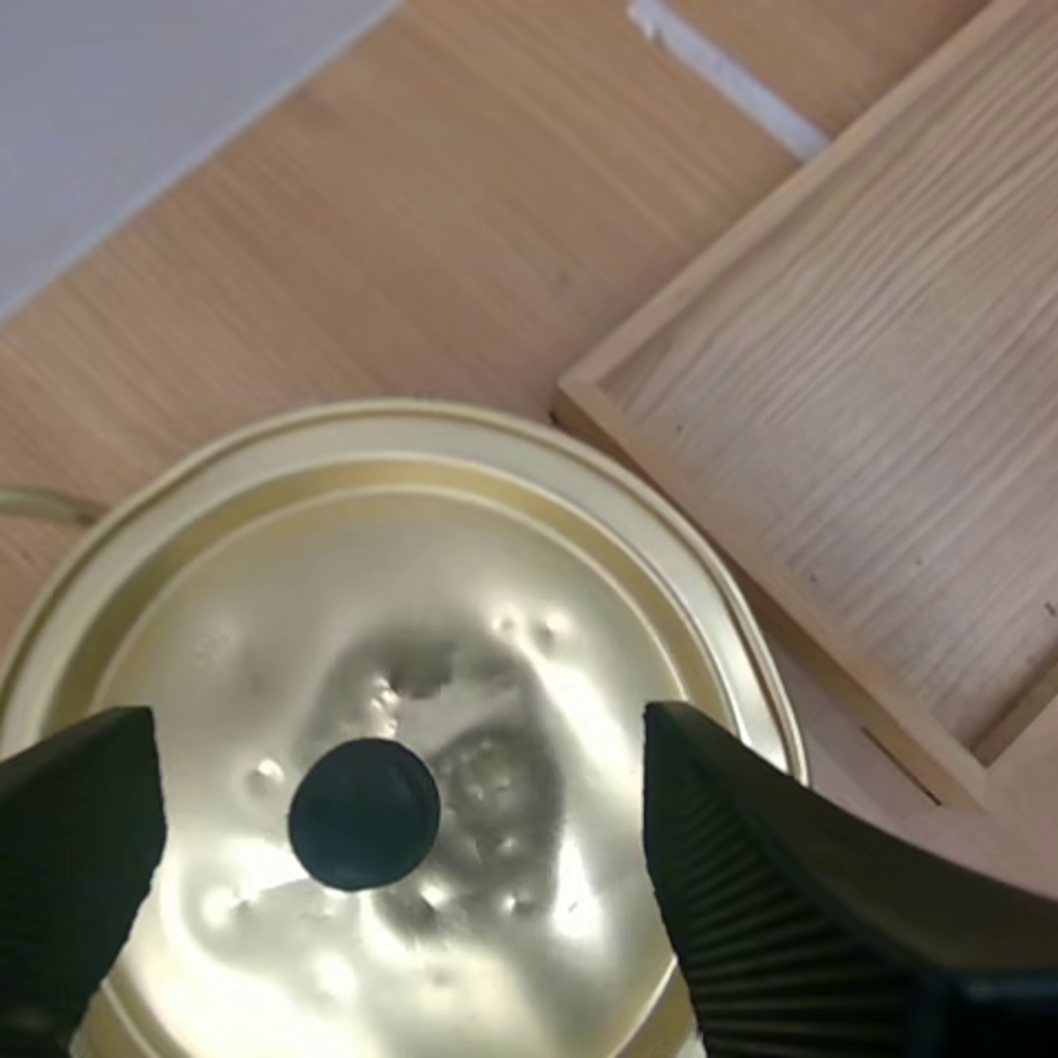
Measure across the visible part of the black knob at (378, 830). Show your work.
Actual span ≈ 2.6 cm
Endpoints: (312, 764), (415, 867)
Span in pixels = √((415 - 312)² + (867 - 764)²) = 146 px
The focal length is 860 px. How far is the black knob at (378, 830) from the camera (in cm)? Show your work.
Depth = focal length · actual span / span in pixels = 860 · 2.6 / 146 = 15.3 cm
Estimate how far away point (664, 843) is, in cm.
10.9
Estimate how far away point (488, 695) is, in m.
0.176
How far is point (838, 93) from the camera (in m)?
0.290
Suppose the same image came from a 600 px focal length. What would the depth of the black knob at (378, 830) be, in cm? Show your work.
Depth = focal length · actual span / span in pixels = 600 · 2.6 / 146 = 10.7 cm
